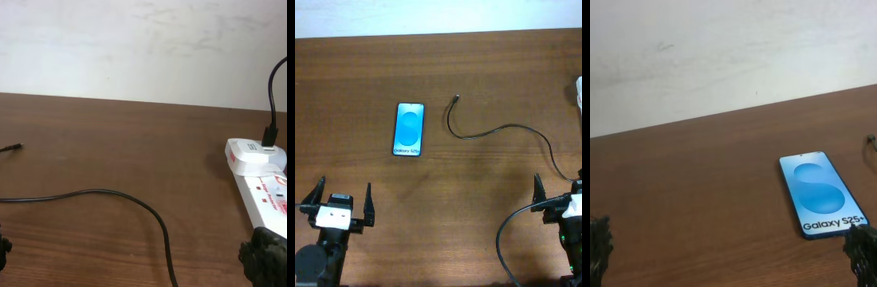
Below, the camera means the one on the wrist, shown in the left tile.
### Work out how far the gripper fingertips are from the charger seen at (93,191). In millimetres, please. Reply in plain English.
258 millimeters away.

